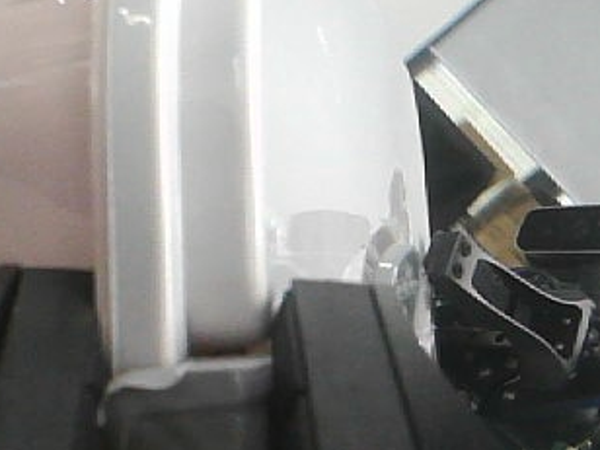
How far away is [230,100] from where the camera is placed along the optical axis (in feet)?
0.342

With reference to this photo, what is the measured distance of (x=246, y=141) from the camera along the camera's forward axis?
10.3 centimetres

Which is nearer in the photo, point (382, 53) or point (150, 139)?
point (150, 139)

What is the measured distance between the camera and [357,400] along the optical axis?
0.299ft

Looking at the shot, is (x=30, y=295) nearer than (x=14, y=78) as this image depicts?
Yes

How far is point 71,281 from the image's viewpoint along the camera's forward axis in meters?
0.105

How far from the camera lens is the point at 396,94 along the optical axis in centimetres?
17.7

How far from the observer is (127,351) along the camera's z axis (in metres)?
0.098

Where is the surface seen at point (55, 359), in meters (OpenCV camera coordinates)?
(-0.024, 0.013, 0.095)

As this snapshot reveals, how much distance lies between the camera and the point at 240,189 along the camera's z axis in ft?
0.337

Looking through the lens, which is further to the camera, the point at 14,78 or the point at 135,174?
the point at 14,78

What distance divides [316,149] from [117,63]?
0.111 ft

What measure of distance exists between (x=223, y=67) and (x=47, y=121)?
0.093ft

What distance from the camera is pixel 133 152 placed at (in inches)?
3.98

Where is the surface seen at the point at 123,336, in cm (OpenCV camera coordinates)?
(-1.8, 1.1, 9.8)

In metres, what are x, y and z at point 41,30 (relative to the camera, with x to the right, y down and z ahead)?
(-0.038, -0.029, 0.138)

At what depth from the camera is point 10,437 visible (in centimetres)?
8.4

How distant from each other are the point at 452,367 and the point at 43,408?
0.368 m

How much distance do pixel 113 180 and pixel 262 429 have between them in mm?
29

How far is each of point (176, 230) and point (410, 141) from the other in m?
0.090

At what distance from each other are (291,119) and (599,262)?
386 millimetres
